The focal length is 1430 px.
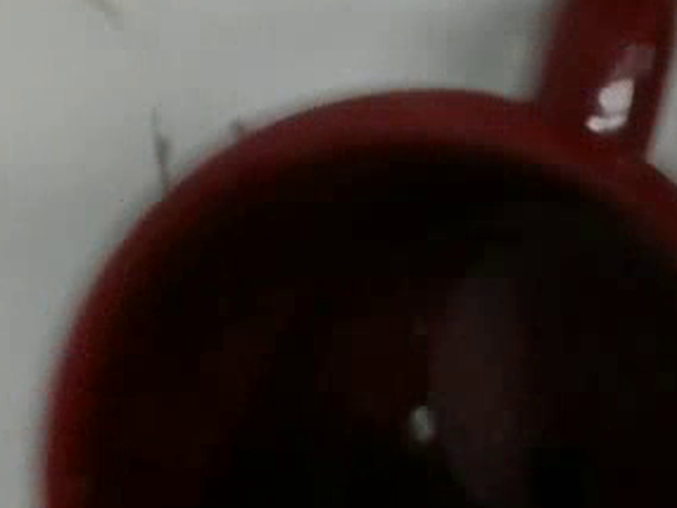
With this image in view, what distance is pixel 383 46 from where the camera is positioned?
250 millimetres

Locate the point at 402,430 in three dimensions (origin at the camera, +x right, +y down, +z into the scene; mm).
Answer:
(10, 29, 234)

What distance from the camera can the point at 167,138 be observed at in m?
0.260

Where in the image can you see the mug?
(445, 499)

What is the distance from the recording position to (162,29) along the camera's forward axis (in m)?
0.260

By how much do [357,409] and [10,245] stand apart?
7.8 centimetres

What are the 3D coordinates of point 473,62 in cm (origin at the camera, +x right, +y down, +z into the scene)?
(2.3, -3.3, 24.6)

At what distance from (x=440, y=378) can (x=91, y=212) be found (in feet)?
0.238

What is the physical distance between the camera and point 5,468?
27.1cm

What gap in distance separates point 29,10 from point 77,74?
1.4cm

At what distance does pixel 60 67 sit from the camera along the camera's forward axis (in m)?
0.266

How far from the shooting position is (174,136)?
0.260 metres

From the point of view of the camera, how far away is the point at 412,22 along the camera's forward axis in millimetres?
248

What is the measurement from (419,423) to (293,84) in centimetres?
6.4

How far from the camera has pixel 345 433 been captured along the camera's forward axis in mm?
229
